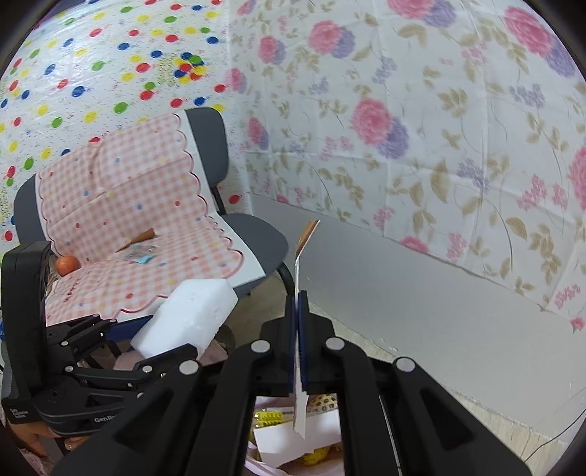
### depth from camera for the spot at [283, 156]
about 71.3 centimetres

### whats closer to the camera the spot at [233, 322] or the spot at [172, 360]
the spot at [172, 360]

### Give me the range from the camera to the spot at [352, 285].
about 68.9 centimetres

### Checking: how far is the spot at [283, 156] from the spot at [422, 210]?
about 48.2 centimetres

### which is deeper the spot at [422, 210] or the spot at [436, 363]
the spot at [436, 363]

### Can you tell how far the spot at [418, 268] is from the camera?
about 47.6 centimetres

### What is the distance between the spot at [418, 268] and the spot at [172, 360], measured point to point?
about 51.9 centimetres

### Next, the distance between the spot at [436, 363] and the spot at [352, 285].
about 37.6 centimetres

